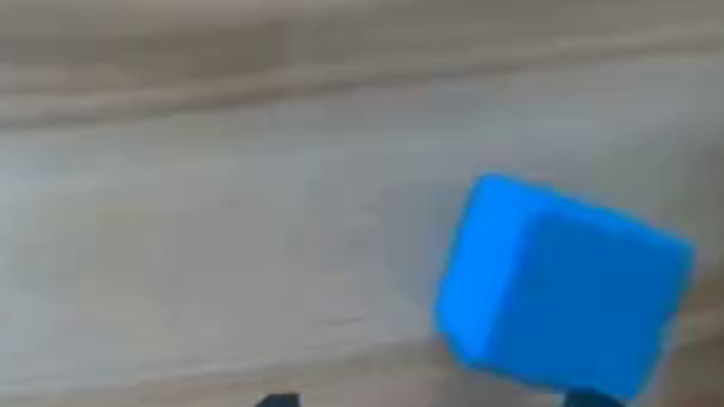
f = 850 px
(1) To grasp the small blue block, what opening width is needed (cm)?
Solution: 4.3
